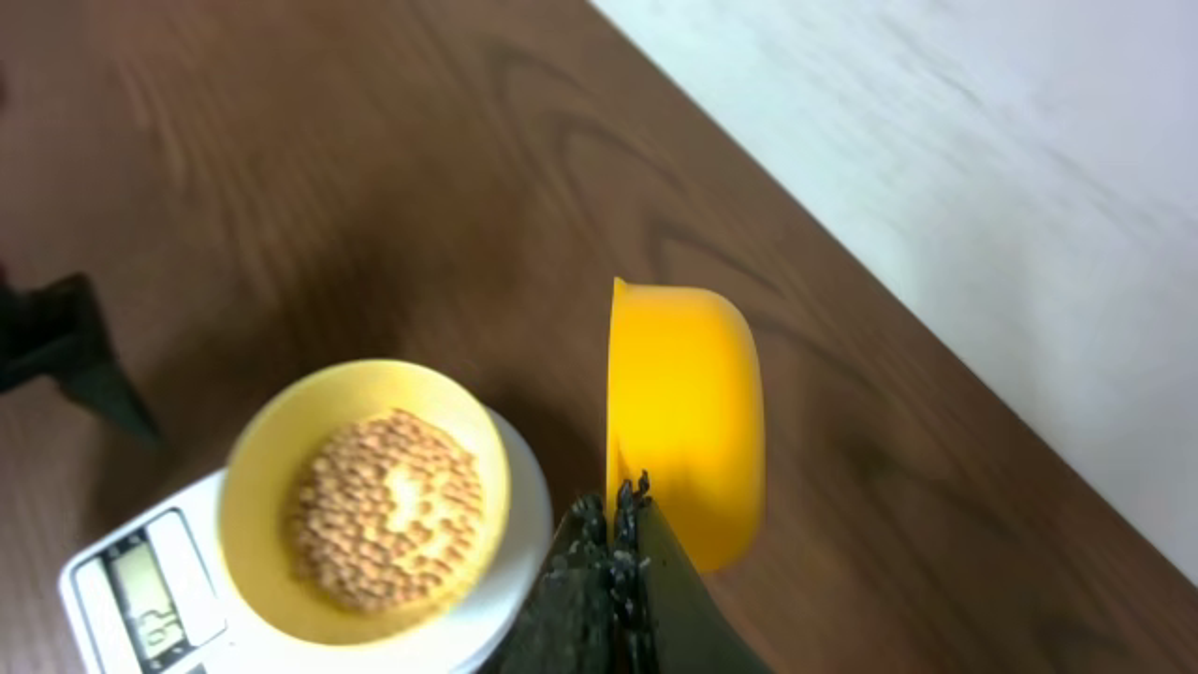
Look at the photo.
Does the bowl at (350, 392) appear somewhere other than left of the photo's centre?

No

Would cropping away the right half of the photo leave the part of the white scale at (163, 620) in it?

Yes

